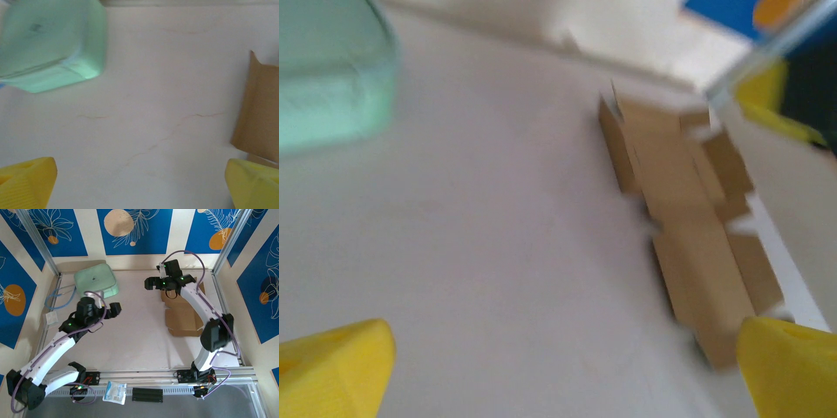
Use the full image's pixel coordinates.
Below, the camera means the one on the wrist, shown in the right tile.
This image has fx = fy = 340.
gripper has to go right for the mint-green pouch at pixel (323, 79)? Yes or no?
no
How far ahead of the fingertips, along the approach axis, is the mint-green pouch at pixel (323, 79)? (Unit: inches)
8.2 inches ahead.
